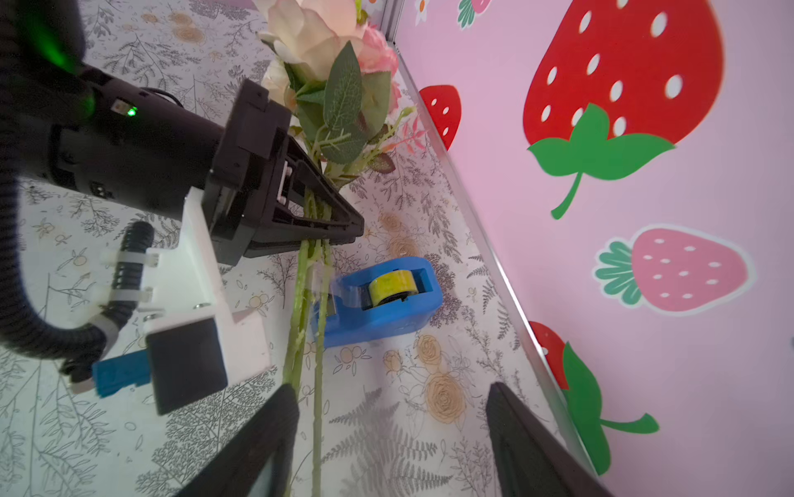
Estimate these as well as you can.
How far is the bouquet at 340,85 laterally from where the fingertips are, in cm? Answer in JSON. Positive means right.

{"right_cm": -3.6}

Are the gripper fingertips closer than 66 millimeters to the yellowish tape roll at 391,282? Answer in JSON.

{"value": false}

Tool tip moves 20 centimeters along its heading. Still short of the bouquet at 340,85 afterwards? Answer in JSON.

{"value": false}

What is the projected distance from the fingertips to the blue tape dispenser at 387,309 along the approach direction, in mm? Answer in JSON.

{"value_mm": 132}

